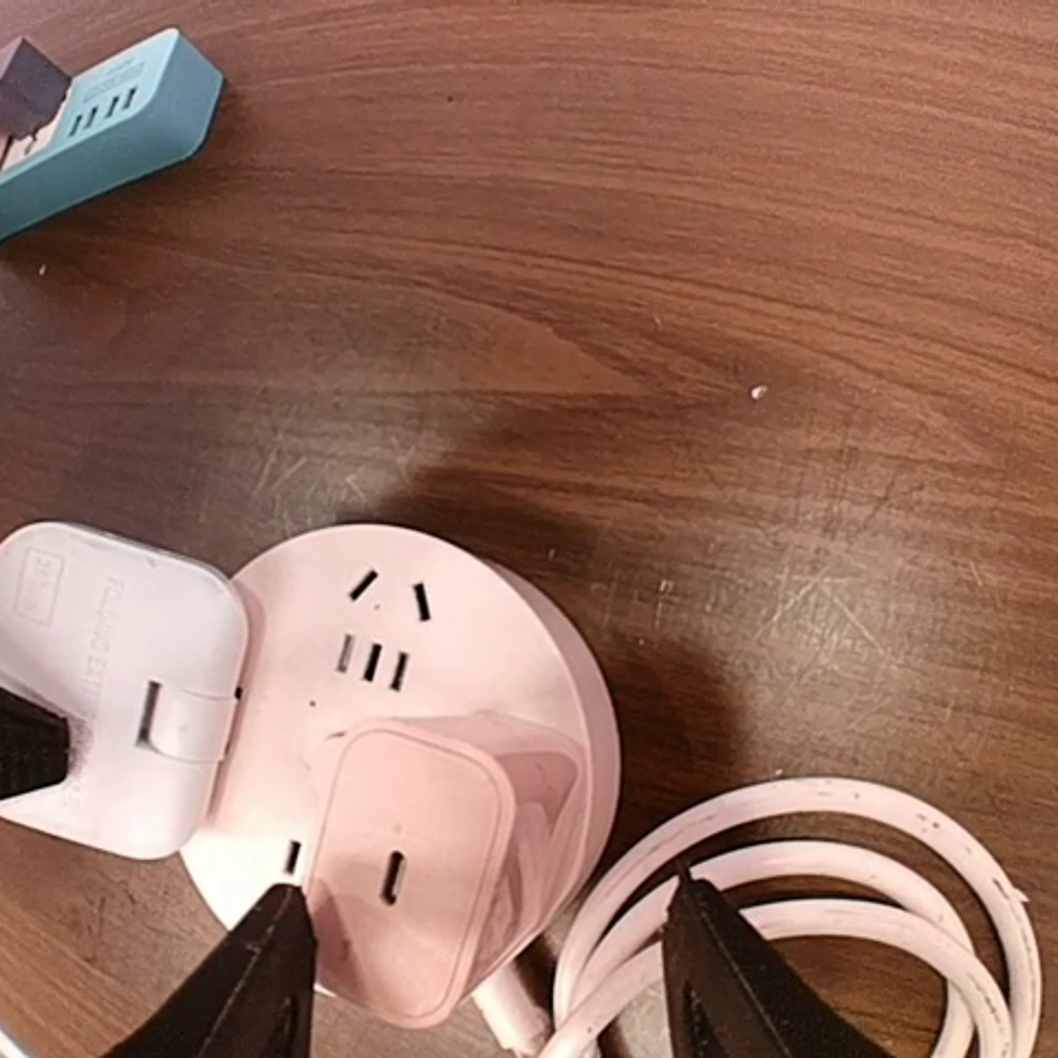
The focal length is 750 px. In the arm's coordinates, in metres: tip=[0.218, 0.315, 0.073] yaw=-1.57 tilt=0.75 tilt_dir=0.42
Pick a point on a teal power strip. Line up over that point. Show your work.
Teal power strip: at (137, 115)
Going straight down, the gripper lands at: (490, 924)
Gap right in the image ≈ -0.139 m
Gap up in the image ≈ 0.230 m
Image right, in the arm's axes = (cos(yaw), sin(yaw)) = (cos(-1.57), sin(-1.57)) = (0.001, -1.000)
Image up, in the arm's axes = (-sin(yaw), cos(yaw)) = (1.000, 0.001)
Move = gap right × image right + gap up × image up = -0.139 × (0.001, -1.000) + 0.230 × (1.000, 0.001) = (0.230, 0.139) m
New position = tip + move = (0.218, 0.315) + (0.230, 0.139) = (0.448, 0.454) m
Length of the move = √(0.230² + 0.139²) = 0.269 m
Lined up before moving (within 0.02 m)? 0.269 ≥ 0.02, so no
